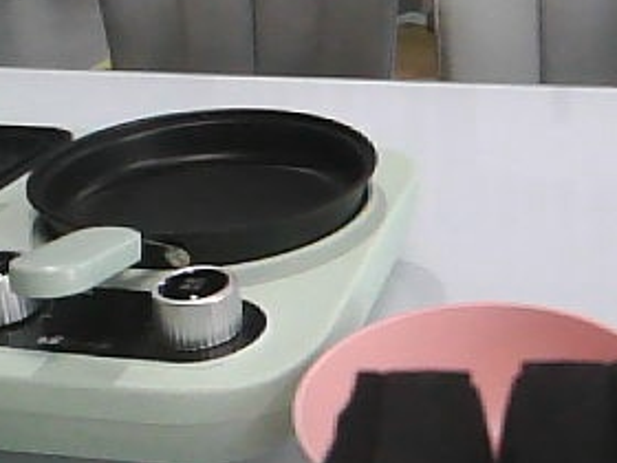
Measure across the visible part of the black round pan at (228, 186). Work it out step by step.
Real size ~ 15.8 cm
Edges: (27, 187), (366, 187)
Size in pixels = 366 - 27 = 339 px
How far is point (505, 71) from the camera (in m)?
1.328
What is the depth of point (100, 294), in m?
0.436
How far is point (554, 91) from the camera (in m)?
0.905
